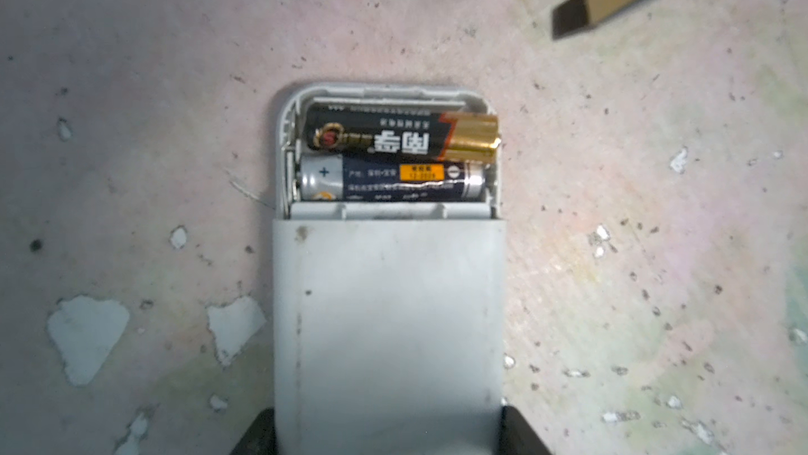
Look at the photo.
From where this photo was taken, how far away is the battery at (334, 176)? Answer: 3.4 inches
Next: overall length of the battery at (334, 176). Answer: 1.7 inches
